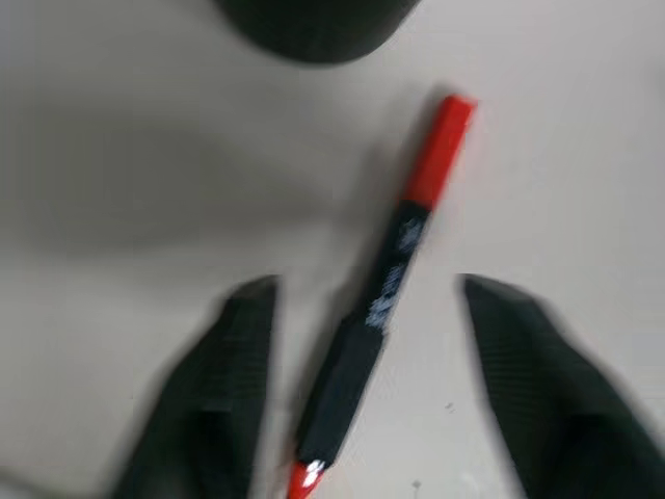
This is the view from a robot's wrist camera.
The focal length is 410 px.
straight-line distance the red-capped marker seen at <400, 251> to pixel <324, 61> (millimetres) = 58
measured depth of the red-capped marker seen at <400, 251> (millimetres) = 118
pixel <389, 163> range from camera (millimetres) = 124
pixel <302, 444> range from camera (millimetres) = 120
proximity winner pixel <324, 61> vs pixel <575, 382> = pixel <575, 382>
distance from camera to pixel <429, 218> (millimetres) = 119
